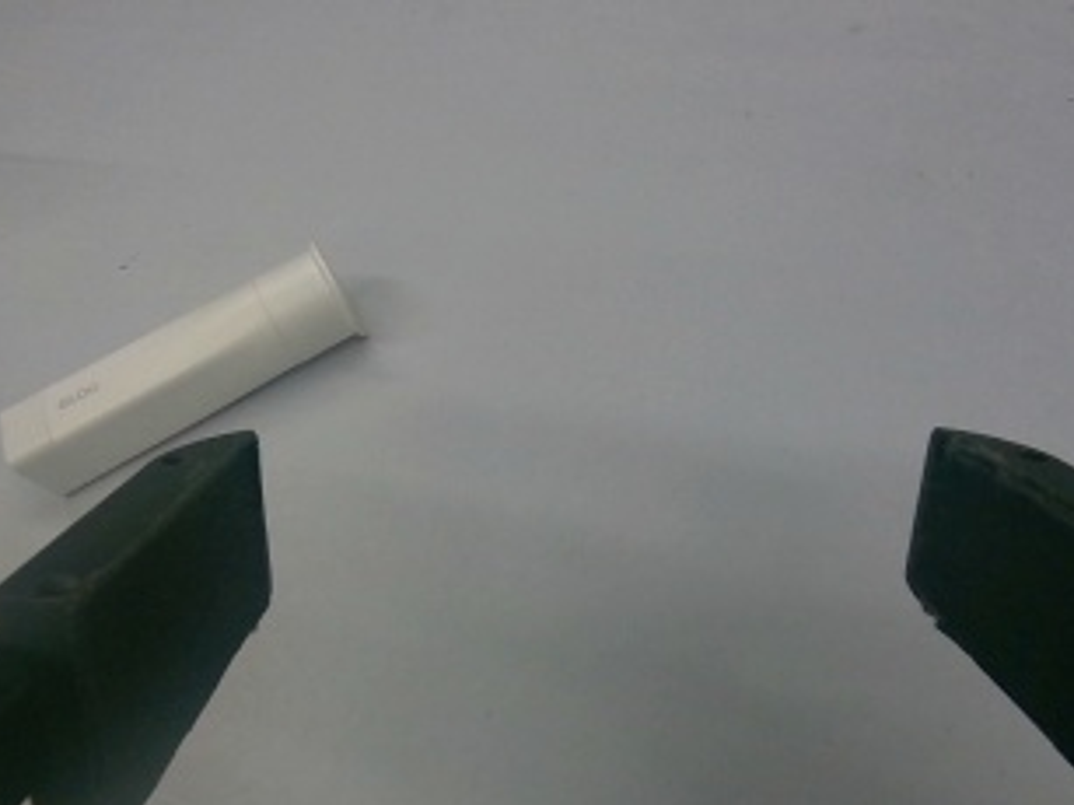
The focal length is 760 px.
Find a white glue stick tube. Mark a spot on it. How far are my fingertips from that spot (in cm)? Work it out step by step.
Where the fingertips would meet: pixel (576, 463), depth ≈ 11.2 cm
White glue stick tube: pixel (113, 411), depth ≈ 17.8 cm
Ahead = object depth - fingertip depth = 17.8 - 11.2 = 6.6 cm
Right of the fingertips ≈ -10.4 cm
Down from the fingertips ≈ -0.8 cm
Total distance = sqrt(ahead^2 + right^2 + down^2) = sqrt(6.6^2 + (-10.4)^2 + (-0.8)^2) = 12.3 cm
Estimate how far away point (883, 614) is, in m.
0.144
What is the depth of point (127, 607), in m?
0.068
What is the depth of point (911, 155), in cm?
20.5
